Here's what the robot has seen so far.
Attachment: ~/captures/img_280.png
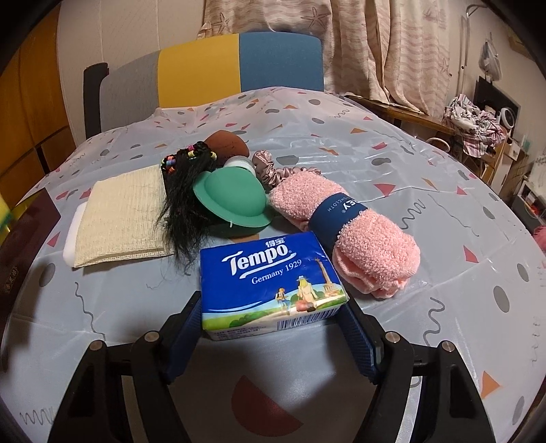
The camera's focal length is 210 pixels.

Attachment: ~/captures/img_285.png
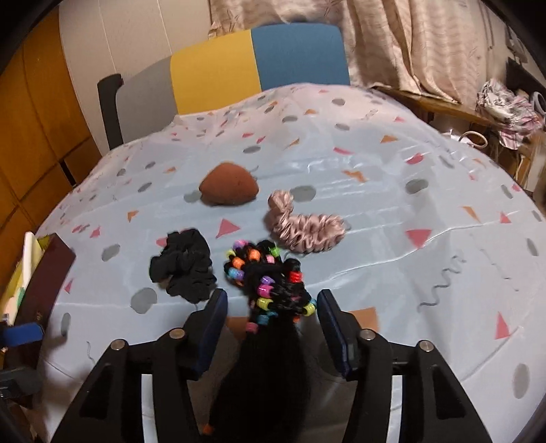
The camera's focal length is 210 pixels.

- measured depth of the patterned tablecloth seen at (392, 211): 0.18 m.
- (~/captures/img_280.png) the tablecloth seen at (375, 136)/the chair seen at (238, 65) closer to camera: The tablecloth.
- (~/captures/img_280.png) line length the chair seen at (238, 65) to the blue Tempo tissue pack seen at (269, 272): 0.95 m.
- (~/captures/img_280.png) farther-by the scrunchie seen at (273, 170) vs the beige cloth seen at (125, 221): 0.06 m.
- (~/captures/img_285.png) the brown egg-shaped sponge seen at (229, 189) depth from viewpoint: 0.21 m.
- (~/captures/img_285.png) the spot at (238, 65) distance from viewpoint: 0.63 m.
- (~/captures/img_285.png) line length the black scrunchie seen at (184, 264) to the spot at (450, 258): 0.22 m.
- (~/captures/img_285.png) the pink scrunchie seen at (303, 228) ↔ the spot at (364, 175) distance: 0.13 m.
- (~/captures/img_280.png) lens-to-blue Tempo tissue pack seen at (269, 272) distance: 0.11 m.
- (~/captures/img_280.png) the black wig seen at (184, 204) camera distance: 0.14 m.
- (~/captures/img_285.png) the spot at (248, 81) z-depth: 0.67 m.
